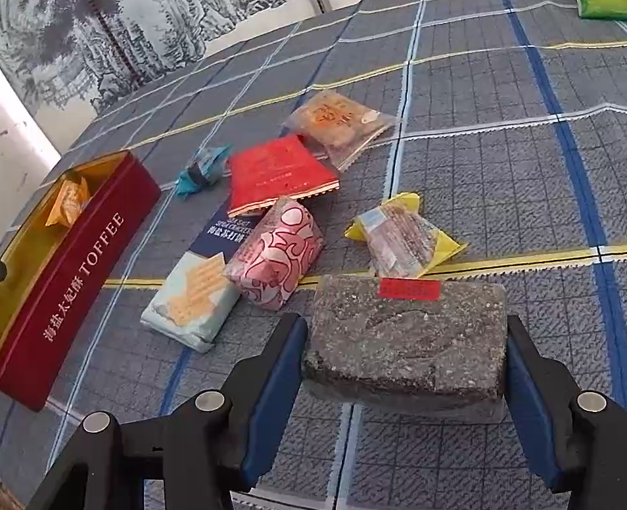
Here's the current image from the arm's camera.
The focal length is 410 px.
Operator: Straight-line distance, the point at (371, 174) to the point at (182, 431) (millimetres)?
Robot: 200mm
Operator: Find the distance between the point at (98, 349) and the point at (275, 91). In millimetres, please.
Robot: 302mm
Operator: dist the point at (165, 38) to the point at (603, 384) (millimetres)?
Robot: 963mm
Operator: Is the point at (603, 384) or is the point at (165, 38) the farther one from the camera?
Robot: the point at (165, 38)
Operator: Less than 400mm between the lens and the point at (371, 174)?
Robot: yes
